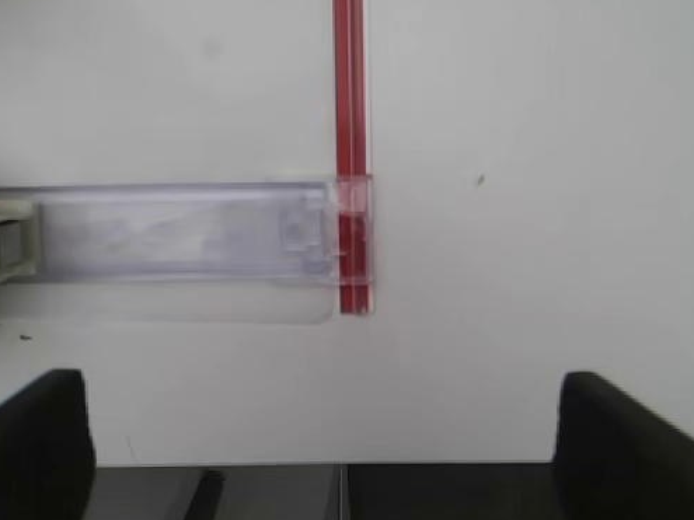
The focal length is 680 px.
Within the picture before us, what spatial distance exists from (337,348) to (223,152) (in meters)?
0.080

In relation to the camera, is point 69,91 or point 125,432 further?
point 125,432

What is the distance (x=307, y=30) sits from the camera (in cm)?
22.8

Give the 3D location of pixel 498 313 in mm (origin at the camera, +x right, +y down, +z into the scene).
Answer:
(54, 19, 246)

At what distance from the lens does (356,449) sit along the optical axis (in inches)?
10.01

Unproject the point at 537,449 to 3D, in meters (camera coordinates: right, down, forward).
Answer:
(0.069, 0.069, 0.255)

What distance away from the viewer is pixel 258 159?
0.235 meters

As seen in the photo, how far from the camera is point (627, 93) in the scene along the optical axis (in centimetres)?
23.4

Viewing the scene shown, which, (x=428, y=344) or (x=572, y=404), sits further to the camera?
(x=428, y=344)

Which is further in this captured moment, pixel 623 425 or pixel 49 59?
pixel 49 59

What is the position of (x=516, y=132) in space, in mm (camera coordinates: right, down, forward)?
(58, -44, 235)

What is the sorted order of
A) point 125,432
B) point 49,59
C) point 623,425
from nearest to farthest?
1. point 623,425
2. point 49,59
3. point 125,432

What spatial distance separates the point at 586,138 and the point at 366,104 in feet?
0.249

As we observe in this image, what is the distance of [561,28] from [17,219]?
190mm

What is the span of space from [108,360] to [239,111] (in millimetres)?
101

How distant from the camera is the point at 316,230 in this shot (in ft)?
0.782

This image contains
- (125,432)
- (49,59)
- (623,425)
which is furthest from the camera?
(125,432)

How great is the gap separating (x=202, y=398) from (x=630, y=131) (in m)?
0.177

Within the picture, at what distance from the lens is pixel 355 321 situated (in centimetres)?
24.6

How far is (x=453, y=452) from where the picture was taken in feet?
0.836

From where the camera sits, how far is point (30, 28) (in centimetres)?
22.7

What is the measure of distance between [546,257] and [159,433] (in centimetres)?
15.3

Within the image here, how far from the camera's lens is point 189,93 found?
231 millimetres
